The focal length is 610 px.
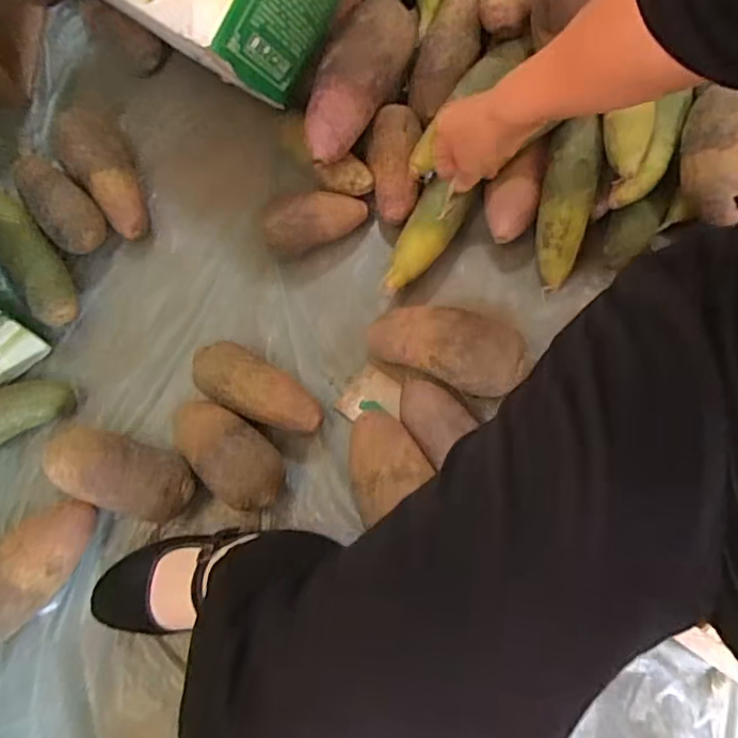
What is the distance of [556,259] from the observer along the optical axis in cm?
68.5

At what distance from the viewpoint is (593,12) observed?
0.376 meters

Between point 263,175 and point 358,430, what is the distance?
37.7cm

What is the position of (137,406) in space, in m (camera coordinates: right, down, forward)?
(-0.261, 0.043, 0.689)

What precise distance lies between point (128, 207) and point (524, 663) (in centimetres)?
66.1

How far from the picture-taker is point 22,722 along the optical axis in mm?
597

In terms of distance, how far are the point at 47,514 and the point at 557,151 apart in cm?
65.5

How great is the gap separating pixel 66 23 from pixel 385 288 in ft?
2.006

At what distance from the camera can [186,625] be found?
568 millimetres

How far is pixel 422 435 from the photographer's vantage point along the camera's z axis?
0.618 m

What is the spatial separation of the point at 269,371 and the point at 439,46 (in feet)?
1.379

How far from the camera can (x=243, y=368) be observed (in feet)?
2.087

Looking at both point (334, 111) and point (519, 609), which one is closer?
point (519, 609)

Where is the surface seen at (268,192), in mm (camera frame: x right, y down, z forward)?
(-131, -230, 798)

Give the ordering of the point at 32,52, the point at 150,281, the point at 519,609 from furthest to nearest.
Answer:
the point at 32,52, the point at 150,281, the point at 519,609

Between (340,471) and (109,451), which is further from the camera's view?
(340,471)

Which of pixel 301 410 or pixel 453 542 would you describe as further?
pixel 301 410

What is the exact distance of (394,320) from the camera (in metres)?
0.663

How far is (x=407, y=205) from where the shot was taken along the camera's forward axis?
70.2 centimetres

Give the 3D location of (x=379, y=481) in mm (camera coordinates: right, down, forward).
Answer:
(10, 109, 592)

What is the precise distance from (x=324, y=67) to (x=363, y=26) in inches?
2.32

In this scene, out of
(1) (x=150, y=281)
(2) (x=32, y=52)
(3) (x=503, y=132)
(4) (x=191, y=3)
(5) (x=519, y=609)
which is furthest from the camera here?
(2) (x=32, y=52)

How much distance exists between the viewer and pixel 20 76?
0.822 m
